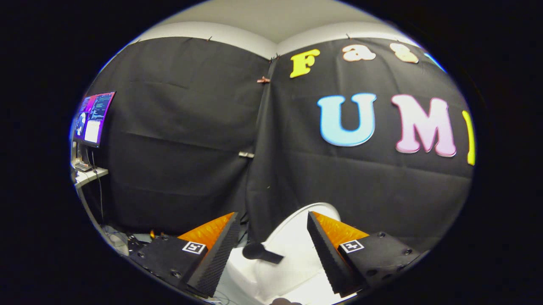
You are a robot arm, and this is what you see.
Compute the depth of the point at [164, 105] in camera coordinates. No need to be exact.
61 cm.
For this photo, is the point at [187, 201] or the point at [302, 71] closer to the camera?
The point at [187, 201].
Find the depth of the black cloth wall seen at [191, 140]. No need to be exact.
78 cm.
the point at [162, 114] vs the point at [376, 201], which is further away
The point at [162, 114].
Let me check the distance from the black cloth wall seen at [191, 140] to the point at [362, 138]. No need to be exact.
101 cm.
